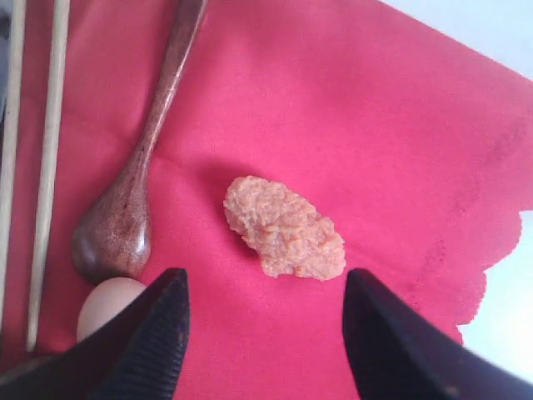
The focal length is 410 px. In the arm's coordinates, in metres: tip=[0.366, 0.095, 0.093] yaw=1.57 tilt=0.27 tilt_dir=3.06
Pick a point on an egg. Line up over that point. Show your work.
Egg: pixel (113, 295)
Where the gripper would land: (260, 236)
Gap right in the image ~ -0.069 m
Gap up in the image ~ -0.027 m
Image right, in the arm's axes = (cos(yaw), sin(yaw)) = (cos(1.57), sin(1.57)) = (0.001, 1.000)
Image up, in the arm's axes = (-sin(yaw), cos(yaw)) = (-1.000, 0.001)
Move = gap right * image right + gap up * image up = -0.069 * (0.001, 1.000) + (-0.027) * (-1.000, 0.001) = (0.027, -0.069) m
Target = tip + move = (0.366, 0.095) + (0.027, -0.069) = (0.393, 0.026) m
Length of the move = sqrt(0.027**2 + (-0.069)**2) = 0.074 m
Already lined up (within 0.02 m)? 0.074 >= 0.02, so no
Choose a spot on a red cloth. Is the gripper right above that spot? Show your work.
Red cloth: pixel (341, 100)
Where the gripper would land: (260, 236)
Gap right in the image ~ 0.043 m
Gap up in the image ~ 0.071 m
Image right, in the arm's axes = (cos(yaw), sin(yaw)) = (cos(1.57), sin(1.57)) = (0.001, 1.000)
Image up, in the arm's axes = (-sin(yaw), cos(yaw)) = (-1.000, 0.001)
Move = gap right * image right + gap up * image up = 0.043 * (0.001, 1.000) + 0.071 * (-1.000, 0.001) = (-0.071, 0.043) m
Target = tip + move = (0.366, 0.095) + (-0.071, 0.043) = (0.295, 0.138) m
Length of the move = sqrt((-0.071)**2 + 0.043**2) = 0.083 m
Lined up (within 0.02 m)? 0.083 >= 0.02, so no
